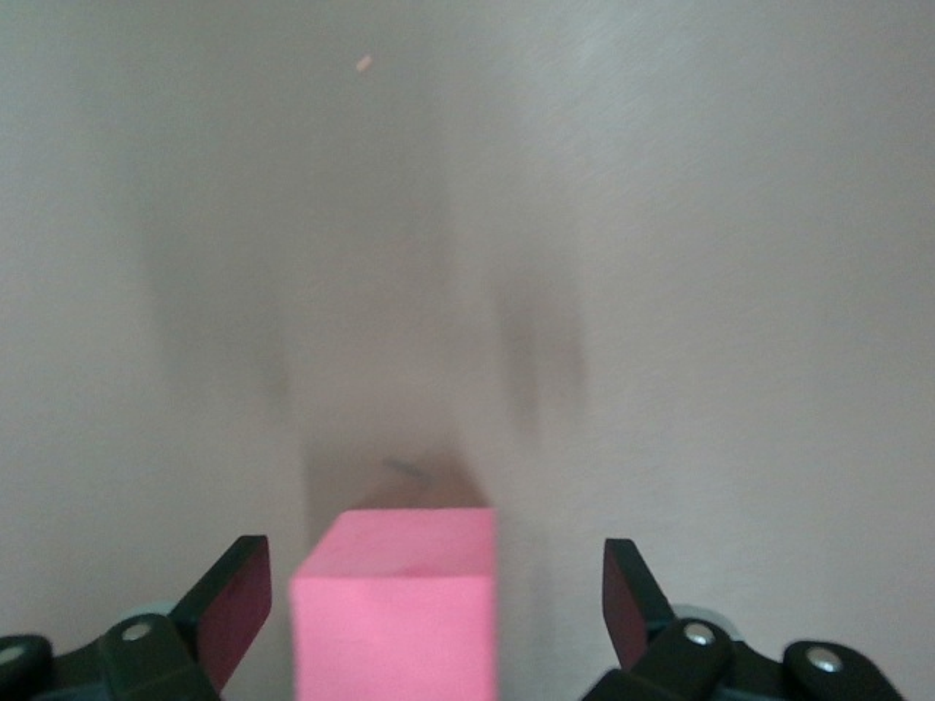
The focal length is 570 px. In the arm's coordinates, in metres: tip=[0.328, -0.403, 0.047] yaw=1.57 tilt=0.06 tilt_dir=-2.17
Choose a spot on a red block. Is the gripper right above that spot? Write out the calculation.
Red block: pixel (395, 608)
Where the gripper would land: (440, 556)
Offset right in the image ≈ -0.013 m
Offset up in the image ≈ -0.011 m
Image right, in the arm's axes = (cos(yaw), sin(yaw)) = (cos(1.57), sin(1.57)) = (0.001, 1.000)
Image up, in the arm's axes = (-sin(yaw), cos(yaw)) = (-1.000, 0.001)
Move = offset right × image right + offset up × image up = -0.013 × (0.001, 1.000) + (-0.011) × (-1.000, 0.001) = (0.011, -0.013) m
Goal = tip + move = (0.328, -0.403) + (0.011, -0.013) = (0.339, -0.416) m
Distance to move = √(0.011² + (-0.013)²) = 0.017 m
Lined up (within 0.02 m)? 0.017 < 0.02, so yes
